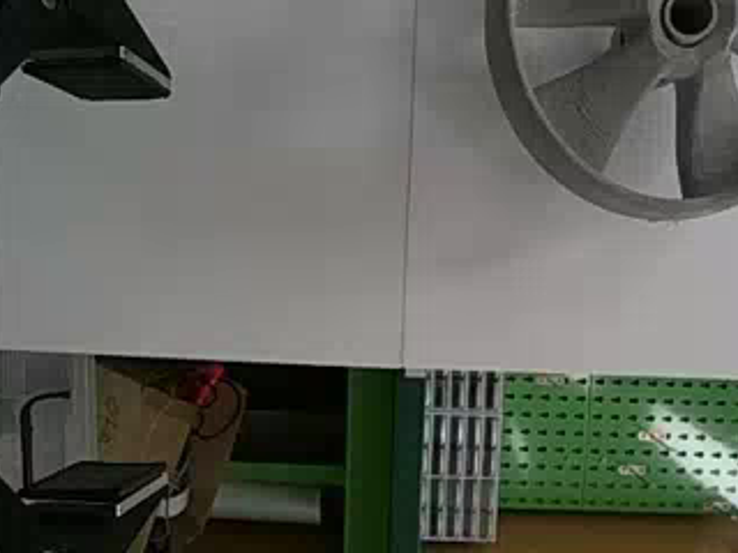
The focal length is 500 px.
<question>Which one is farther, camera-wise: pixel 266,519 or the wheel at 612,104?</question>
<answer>Of pixel 266,519 and the wheel at 612,104, the one farther from the camera is pixel 266,519.</answer>
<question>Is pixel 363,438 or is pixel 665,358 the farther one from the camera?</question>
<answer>Between pixel 363,438 and pixel 665,358, the one lying at greater depth is pixel 363,438.</answer>
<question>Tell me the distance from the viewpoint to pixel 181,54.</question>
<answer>Pixel 181,54 has a depth from the camera of 48.5cm.</answer>
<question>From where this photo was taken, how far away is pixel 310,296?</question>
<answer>Seen from the camera, pixel 310,296 lies at a depth of 48.8cm.</answer>
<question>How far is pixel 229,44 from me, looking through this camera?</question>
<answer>The photo places pixel 229,44 at a depth of 48.0cm.</answer>
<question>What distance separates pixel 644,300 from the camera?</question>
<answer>Looking through the camera, pixel 644,300 is about 46.1cm away.</answer>
